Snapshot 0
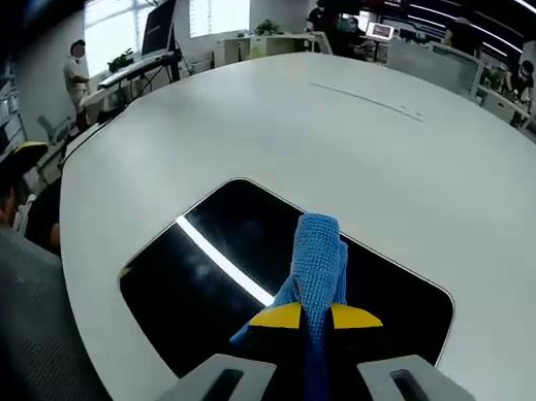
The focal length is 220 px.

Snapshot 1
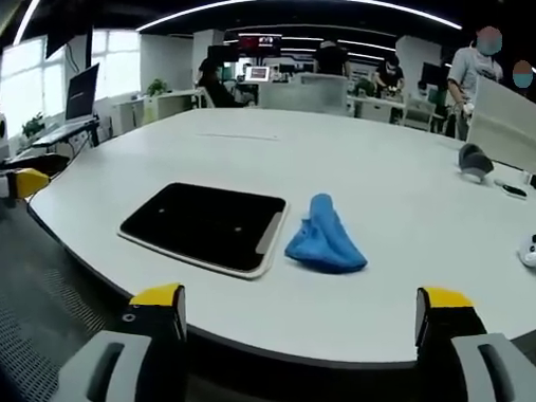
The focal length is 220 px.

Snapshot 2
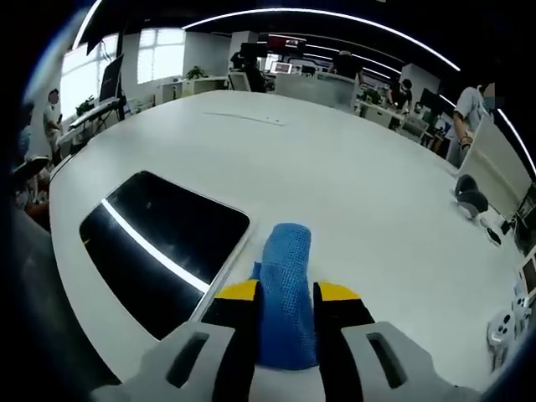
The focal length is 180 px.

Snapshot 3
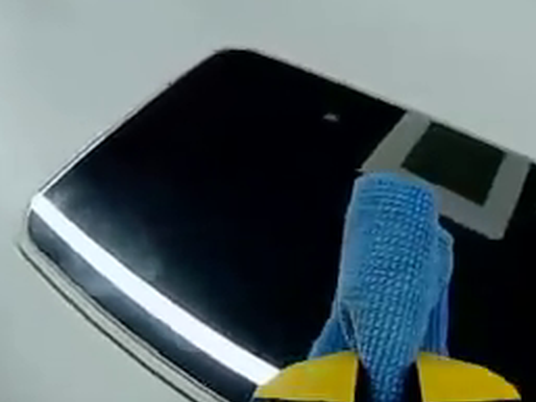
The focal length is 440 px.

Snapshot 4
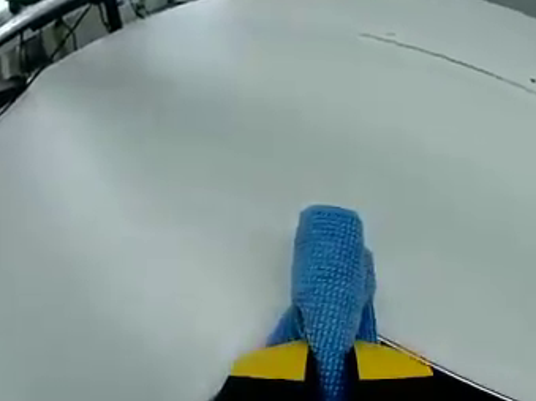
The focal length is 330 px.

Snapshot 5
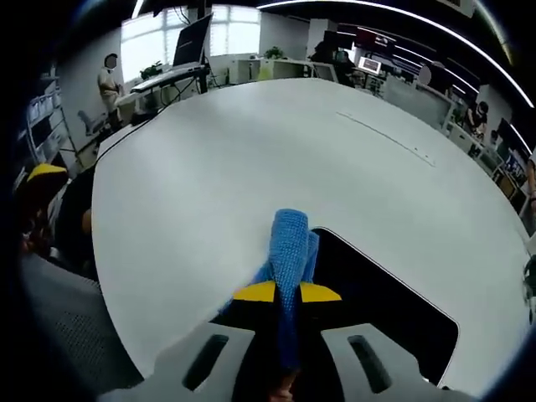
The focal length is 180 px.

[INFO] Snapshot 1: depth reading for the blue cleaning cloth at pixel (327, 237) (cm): 24.5
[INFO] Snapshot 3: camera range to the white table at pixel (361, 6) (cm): 29.6
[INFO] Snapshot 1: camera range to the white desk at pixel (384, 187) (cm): 40.3
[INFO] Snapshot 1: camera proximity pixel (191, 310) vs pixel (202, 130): pixel (191, 310)
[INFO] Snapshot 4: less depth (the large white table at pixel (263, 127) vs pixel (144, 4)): large white table at pixel (263, 127)
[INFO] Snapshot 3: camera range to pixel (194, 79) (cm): 22.9
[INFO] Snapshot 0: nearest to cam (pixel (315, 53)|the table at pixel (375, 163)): table at pixel (375, 163)
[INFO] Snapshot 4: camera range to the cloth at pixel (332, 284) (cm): 10.7
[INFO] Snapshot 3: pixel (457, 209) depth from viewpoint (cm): 16.7
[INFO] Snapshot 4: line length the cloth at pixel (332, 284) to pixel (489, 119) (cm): 23.7
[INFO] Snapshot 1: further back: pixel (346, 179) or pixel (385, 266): pixel (346, 179)
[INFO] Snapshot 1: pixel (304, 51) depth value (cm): 505.0
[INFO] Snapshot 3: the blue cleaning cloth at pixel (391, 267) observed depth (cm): 11.1
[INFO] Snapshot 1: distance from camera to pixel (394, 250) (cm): 25.1
